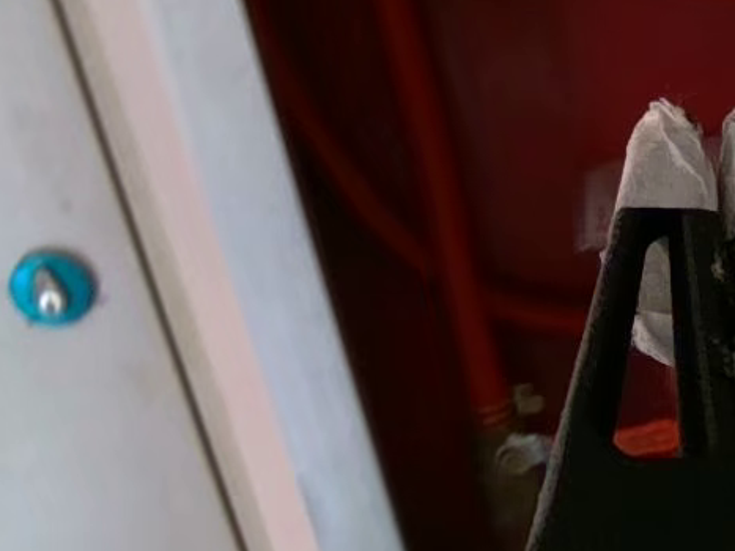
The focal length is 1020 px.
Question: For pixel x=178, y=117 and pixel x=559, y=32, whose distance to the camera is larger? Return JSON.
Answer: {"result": "pixel x=559, y=32"}

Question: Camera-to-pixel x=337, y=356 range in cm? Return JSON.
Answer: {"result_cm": 47.5}

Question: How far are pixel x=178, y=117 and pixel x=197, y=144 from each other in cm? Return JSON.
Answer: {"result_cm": 1.3}

